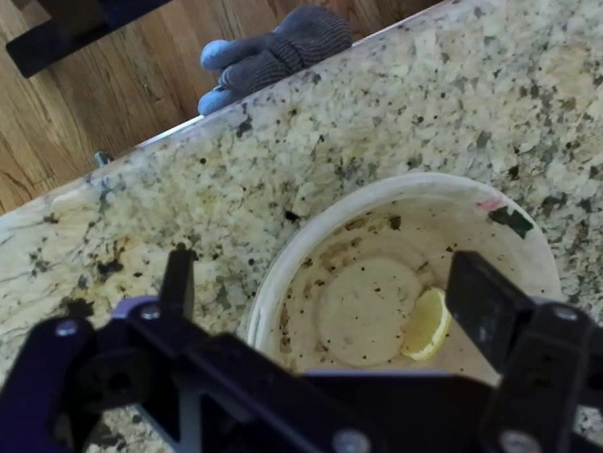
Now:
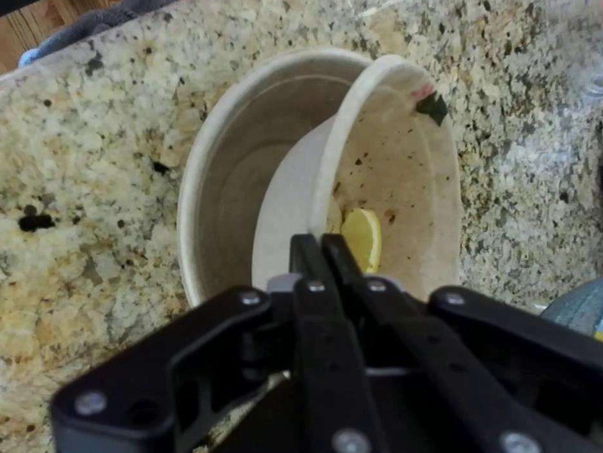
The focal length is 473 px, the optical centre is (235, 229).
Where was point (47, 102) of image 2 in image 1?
[203, 160]
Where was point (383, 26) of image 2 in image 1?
[567, 68]
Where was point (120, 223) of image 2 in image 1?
[250, 261]
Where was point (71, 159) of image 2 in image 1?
[216, 207]
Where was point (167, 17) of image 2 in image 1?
[316, 78]
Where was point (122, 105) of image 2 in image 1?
[264, 162]
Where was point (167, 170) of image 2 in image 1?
[297, 218]
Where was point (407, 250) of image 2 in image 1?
hidden
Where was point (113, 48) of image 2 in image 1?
[262, 111]
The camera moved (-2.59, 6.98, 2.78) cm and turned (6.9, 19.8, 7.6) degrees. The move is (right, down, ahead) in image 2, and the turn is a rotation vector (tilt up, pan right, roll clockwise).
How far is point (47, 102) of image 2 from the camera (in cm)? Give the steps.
In image 1: (203, 160)
Lens distortion: small
With the camera's turn undone = (203, 160) rotated by (-6.9, -19.8, -7.6) degrees = (23, 231)
Shift in y = 231 − 102 = 129 px
Pixels from centre = 231 − 229 = 2 px
Depth = (focal length × move down − pixels from centre × move ahead) ÷ shift = (473 × 6.98 − 2 × 2.78) ÷ 129 = (3301.54 − 5.56) ÷ 129 = 3295.98 ÷ 129 = 25.6 cm
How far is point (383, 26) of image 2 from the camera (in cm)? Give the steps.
In image 1: (567, 68)
Lens distortion: small
With the camera's turn undone = (567, 68) rotated by (-6.9, -19.8, -7.6) degrees = (342, 123)
Shift in y = 123 − 26 = 97 px
Pixels from centre = 123 − 229 = -106 px
Depth = (focal length × move down − pixels from centre × move ahead) ÷ shift = (473 × 6.98 − (-106) × 2.78) ÷ 97 = (3301.54 − (-294.68)) ÷ 97 = 3596.22 ÷ 97 = 37.1 cm
